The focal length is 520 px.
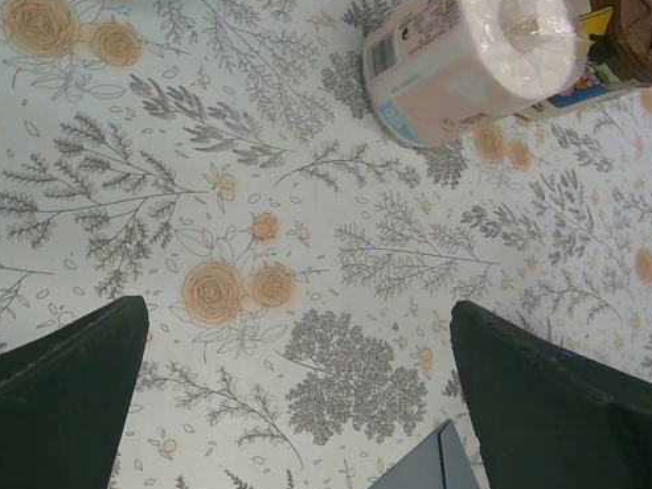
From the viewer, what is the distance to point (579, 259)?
1.708ft

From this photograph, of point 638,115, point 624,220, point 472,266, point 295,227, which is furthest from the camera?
point 638,115

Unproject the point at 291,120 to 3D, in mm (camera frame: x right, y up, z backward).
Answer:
(-24, 86, -362)

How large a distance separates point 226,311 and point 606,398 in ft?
0.868

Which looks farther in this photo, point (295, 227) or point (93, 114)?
point (295, 227)

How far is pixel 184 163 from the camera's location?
12.52 inches

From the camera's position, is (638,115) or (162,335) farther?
(638,115)

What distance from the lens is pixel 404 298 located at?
398 mm

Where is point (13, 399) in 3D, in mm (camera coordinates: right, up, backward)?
(-50, -25, -79)

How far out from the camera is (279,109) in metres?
0.358

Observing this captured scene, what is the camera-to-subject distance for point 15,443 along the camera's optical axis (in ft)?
0.263

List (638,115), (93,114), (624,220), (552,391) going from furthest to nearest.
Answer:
(638,115) > (624,220) > (93,114) > (552,391)

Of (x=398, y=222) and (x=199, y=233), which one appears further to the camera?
(x=398, y=222)

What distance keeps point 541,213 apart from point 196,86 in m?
0.339

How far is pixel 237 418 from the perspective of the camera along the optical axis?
31.8 cm

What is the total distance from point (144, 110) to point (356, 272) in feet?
0.589

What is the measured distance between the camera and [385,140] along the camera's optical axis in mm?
405

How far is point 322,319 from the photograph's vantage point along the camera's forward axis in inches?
14.09

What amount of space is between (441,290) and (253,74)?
218 millimetres

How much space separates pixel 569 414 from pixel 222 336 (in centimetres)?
25.7

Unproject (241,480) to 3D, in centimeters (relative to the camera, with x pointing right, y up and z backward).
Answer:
(-5.2, -14.6, -31.6)

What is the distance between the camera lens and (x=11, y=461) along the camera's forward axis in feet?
0.259

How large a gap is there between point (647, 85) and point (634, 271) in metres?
0.231
